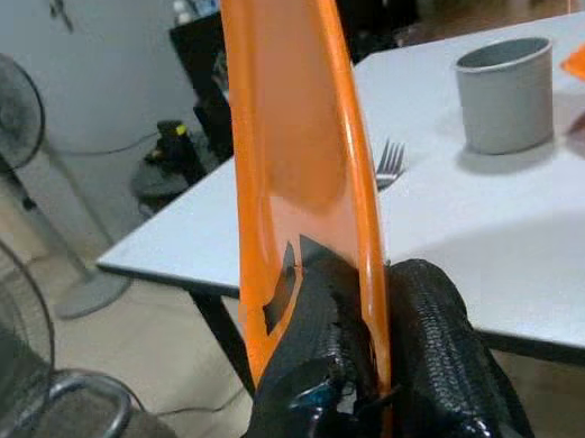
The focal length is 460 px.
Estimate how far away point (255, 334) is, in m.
0.207
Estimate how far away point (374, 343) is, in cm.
6.9
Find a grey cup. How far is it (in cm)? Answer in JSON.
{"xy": [505, 93], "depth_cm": 39.0}
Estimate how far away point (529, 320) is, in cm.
26.3
